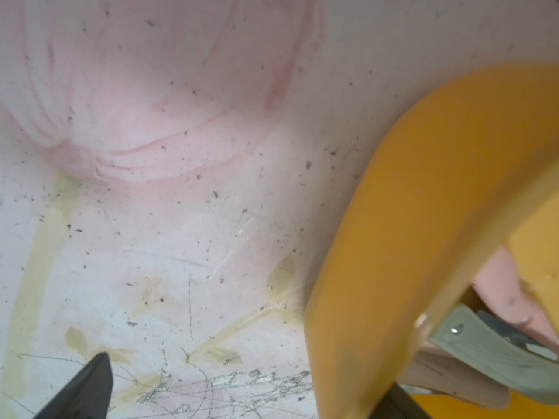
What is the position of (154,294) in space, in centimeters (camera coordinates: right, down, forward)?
(-6.1, 3.9, 13.5)

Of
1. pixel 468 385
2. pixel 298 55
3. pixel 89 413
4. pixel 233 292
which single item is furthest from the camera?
pixel 468 385

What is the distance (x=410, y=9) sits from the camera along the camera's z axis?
99 millimetres

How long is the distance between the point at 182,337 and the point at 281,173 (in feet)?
0.327

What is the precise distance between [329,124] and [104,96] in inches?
3.14

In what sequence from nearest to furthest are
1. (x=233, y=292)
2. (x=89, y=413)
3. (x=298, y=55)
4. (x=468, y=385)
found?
(x=89, y=413)
(x=298, y=55)
(x=233, y=292)
(x=468, y=385)

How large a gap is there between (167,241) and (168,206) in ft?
0.054

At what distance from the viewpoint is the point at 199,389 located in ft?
0.570

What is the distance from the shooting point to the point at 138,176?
10.7cm

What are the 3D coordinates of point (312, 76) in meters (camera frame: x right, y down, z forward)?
(0.010, -0.043, 0.102)

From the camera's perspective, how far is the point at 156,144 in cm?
10.2

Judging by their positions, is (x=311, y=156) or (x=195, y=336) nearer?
(x=311, y=156)

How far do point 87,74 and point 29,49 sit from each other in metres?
0.018

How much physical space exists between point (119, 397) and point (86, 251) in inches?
4.11

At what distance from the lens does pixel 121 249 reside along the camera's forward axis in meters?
0.120

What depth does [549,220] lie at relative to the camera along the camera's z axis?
14.4cm

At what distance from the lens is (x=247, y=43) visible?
0.094 meters

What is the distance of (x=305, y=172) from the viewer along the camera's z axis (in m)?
0.118

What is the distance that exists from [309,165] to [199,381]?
0.137m

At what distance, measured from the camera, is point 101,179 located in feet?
0.344

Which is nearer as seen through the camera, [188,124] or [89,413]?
[89,413]

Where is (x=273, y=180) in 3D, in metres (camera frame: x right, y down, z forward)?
(-0.003, -0.011, 0.118)
